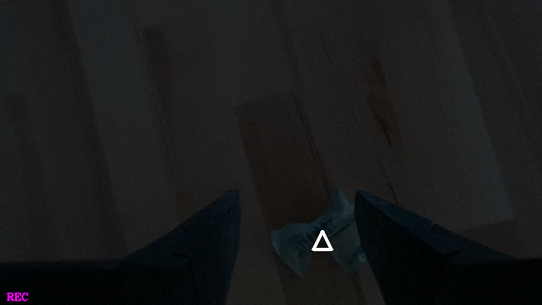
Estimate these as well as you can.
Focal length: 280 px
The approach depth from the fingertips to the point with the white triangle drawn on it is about 0.031 m.
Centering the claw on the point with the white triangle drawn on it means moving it 0.015 m right and 0.044 m down.
